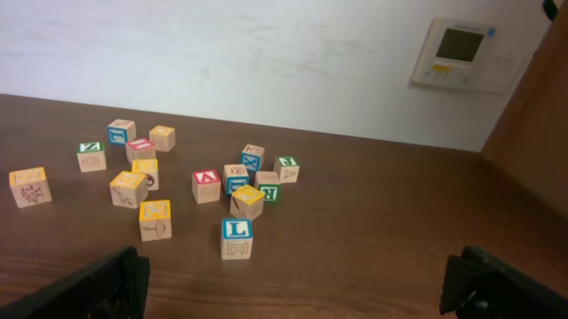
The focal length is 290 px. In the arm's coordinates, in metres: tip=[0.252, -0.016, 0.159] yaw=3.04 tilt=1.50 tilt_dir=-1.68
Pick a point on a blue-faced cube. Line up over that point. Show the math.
Blue-faced cube: at (235, 175)
Where the gripper would land: below the image
Error right in the image ≈ -0.044 m
Error up in the image ≈ 0.262 m
Image right, in the arm's axes = (cos(yaw), sin(yaw)) = (cos(3.04), sin(3.04)) = (-0.995, 0.101)
Image up, in the arm's axes = (-sin(yaw), cos(yaw)) = (-0.101, -0.995)
Move = error right · image right + error up · image up = -0.044 · (-0.995, 0.101) + 0.262 · (-0.101, -0.995) = (0.017, -0.265) m
Goal = tip + move = (0.252, -0.016) + (0.017, -0.265) = (0.269, -0.281) m
Length of the move = √(0.017² + (-0.265)²) = 0.266 m
Lined up already (within 0.02 m)? 0.266 ≥ 0.02, so no
